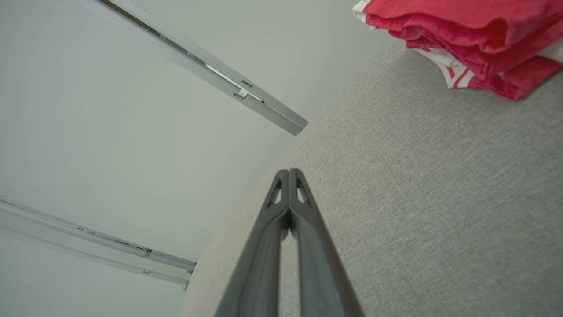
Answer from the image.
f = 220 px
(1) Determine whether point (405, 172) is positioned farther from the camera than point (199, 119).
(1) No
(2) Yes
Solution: (1)
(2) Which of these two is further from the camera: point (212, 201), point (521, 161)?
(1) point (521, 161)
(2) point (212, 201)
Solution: (2)
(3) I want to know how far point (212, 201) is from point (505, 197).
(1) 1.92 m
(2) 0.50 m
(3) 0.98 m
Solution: (3)
